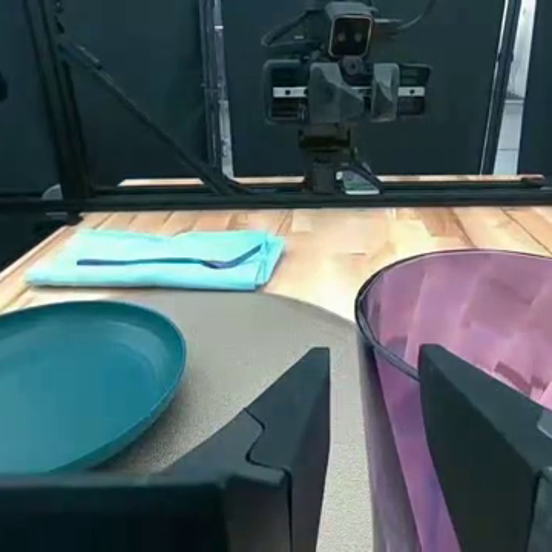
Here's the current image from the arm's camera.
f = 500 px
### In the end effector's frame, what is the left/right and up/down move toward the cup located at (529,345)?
Move 2.4 inches right and 1.1 inches down.

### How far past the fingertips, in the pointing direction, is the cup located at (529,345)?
Something like 2.3 inches.

